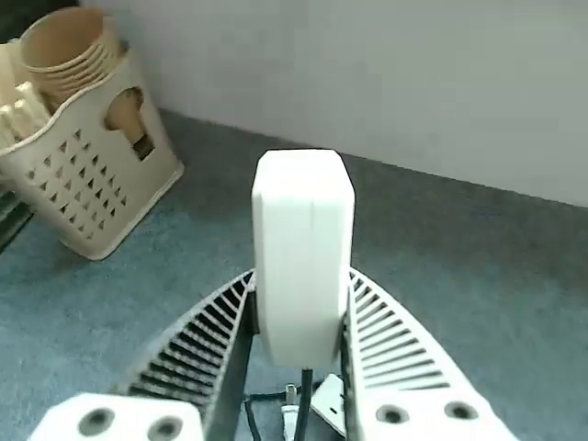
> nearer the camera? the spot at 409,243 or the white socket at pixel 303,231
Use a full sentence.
Looking at the spot at 409,243 and the white socket at pixel 303,231, what sits nearer the lens is the white socket at pixel 303,231.
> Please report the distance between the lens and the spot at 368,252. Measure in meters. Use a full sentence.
The spot at 368,252 appears at a camera distance of 0.399 meters.
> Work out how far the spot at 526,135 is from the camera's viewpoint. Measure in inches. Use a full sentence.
In this image, the depth of the spot at 526,135 is roughly 14.8 inches.
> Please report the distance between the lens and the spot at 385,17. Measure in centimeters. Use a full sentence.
Looking through the camera, the spot at 385,17 is about 35.0 centimeters away.
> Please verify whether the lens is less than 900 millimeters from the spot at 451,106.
yes
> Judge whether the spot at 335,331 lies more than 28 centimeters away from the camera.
no
